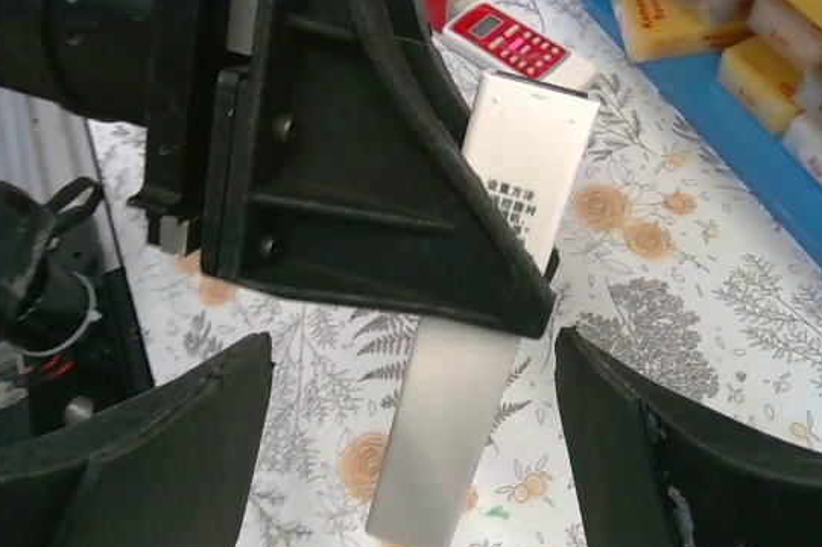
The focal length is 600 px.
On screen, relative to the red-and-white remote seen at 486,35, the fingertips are lower.
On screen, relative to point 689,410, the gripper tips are higher.
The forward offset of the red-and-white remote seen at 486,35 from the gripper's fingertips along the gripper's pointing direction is 0.389 metres.
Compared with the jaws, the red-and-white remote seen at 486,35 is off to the right.
